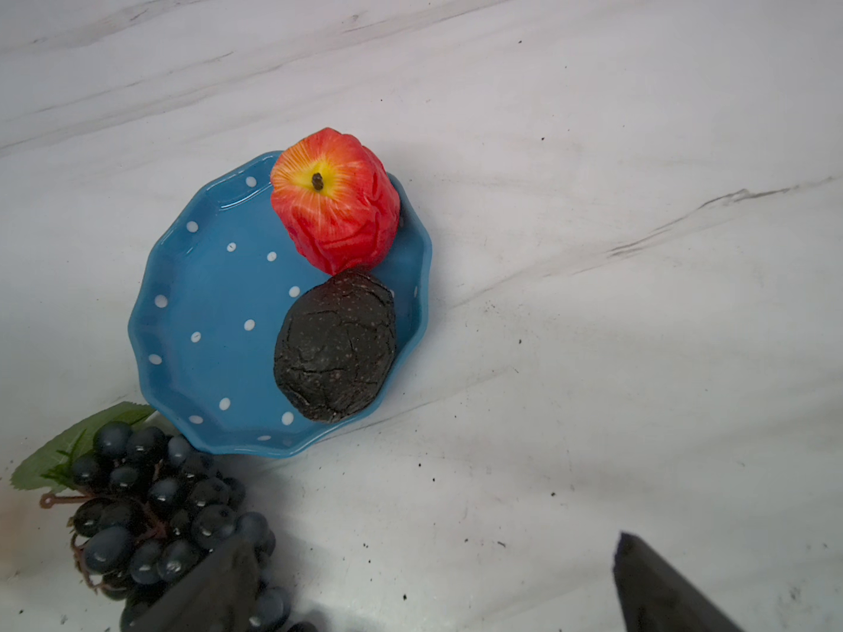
the blue polka-dot fruit bowl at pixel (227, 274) L-R distance from jaws (millimeters; use signs: + is right) ... -143
fingers-to-apple vertical offset, tool frame (millimeters; positive means down) ... -60
forward gap from fingertips along the gripper's axis to the blue polka-dot fruit bowl (millimeters) ... 198
remaining stroke from the jaw tips to the apple (millimeters) ... 147
the blue polka-dot fruit bowl offset above or below gripper aim (wrist camera) (millimeters; count down as positive) ... -4
lateral correction for the apple ... left
